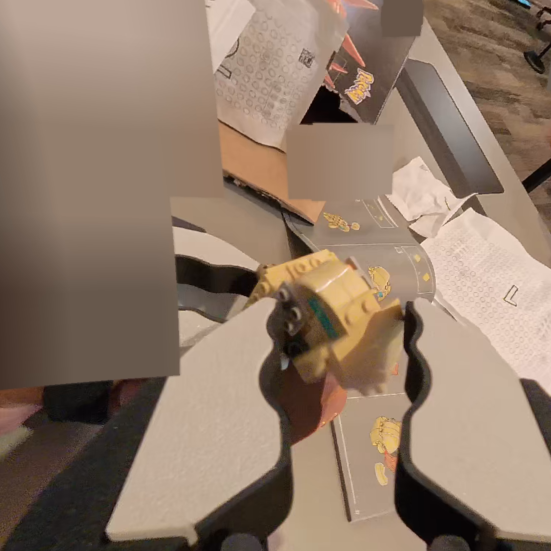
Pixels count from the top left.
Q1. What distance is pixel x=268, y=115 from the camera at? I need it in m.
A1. Somewhere near 0.407 m.

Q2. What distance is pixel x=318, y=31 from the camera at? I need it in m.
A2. Somewhere near 0.343 m.

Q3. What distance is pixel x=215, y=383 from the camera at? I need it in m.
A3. Somewhere near 0.092 m.

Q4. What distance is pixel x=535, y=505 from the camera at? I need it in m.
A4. Somewhere near 0.055 m.

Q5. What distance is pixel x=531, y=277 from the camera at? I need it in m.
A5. Somewhere near 0.440 m.

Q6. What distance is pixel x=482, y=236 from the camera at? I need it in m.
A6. Somewhere near 0.481 m.

